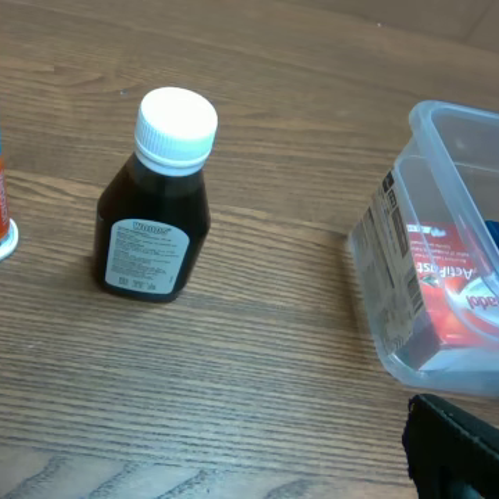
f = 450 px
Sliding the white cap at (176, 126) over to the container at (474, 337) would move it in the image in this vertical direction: down.
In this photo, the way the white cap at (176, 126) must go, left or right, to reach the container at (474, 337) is right.
